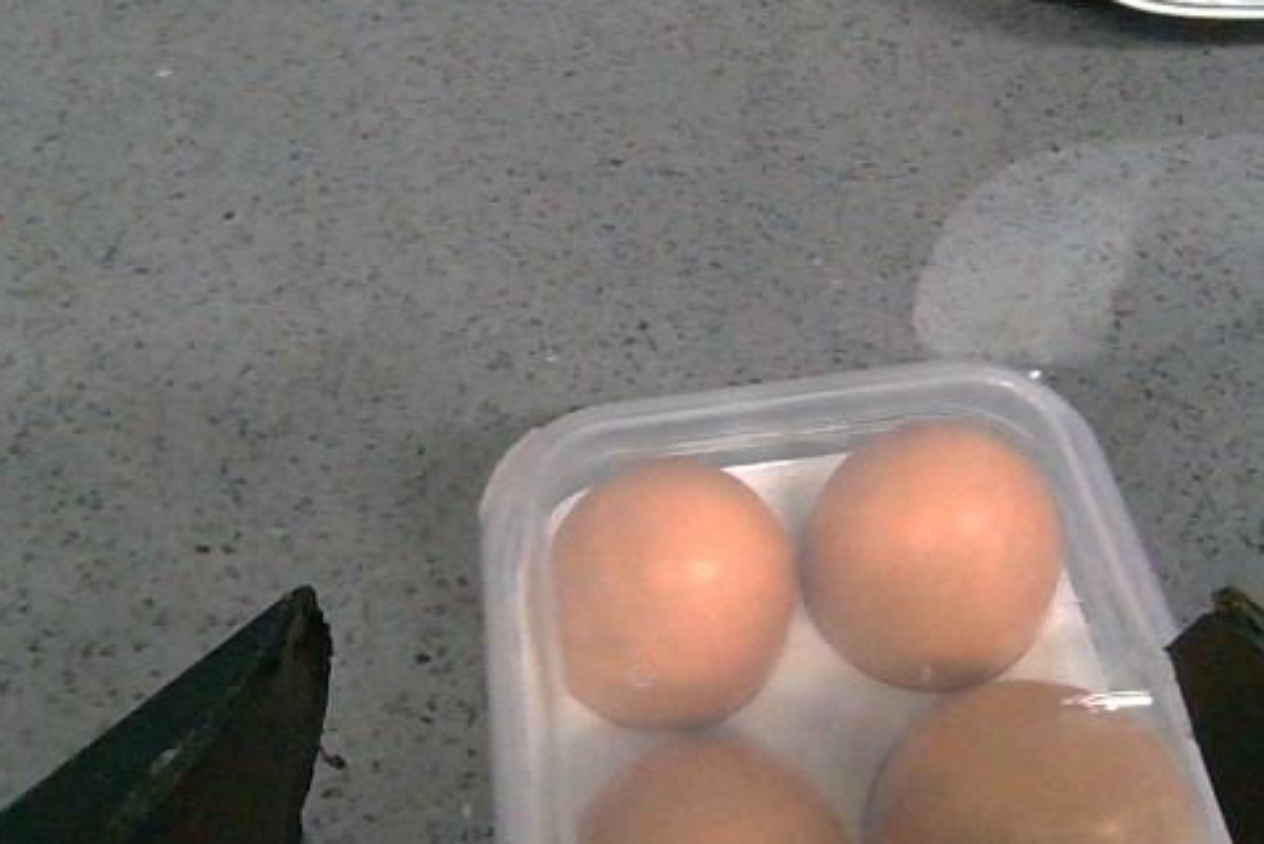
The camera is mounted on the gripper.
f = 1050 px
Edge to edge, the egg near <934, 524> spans 3.9 cm.
